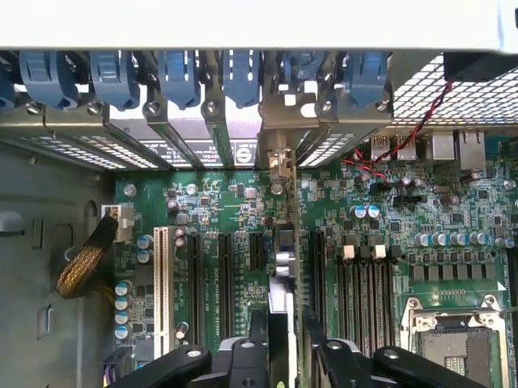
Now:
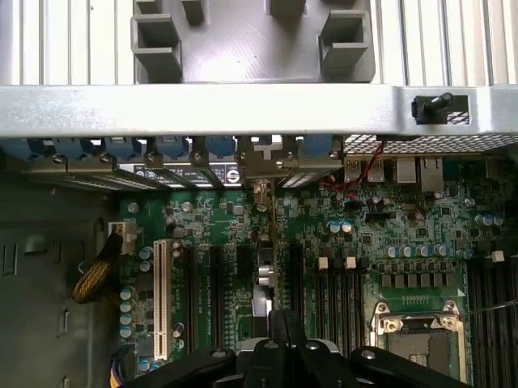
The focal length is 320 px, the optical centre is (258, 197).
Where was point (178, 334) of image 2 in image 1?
[182, 335]
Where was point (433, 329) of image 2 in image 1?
[471, 327]
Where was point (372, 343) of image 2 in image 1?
[404, 344]
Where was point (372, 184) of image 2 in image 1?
[401, 164]
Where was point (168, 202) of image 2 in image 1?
[171, 184]
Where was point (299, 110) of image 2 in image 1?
[363, 15]
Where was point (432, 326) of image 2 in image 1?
[470, 324]
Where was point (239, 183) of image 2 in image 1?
[251, 162]
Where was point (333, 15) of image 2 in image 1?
out of view
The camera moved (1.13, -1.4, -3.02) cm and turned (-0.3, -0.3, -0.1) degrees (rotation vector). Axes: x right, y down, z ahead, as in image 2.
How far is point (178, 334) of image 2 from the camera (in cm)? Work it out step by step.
Same point in image 1: (182, 335)
Lens distortion: small
Corrected for the turn = (182, 335) rotated by (0.3, 0.3, 0.1) degrees = (184, 333)
Disparity in x = 184 - 178 = 6 px, too small to triangulate
Depth by eye ≈ 23.7 cm
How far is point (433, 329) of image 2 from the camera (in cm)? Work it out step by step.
Same point in image 1: (471, 327)
Lens distortion: small
Corrected for the turn = (471, 327) rotated by (0.3, 0.3, 0.1) degrees = (473, 326)
Disparity in x = 473 - 433 = 40 px
Pixels from centre = 473 - 258 = 215 px
Depth = (focal length * move right - pixels from centre * move ahead) / disparity = (320 * 1.13 - 215 * (-3.02)) / 40 = (361.6 - (-649.3)) / 40 = 1010.9 / 40 = 25.3 cm
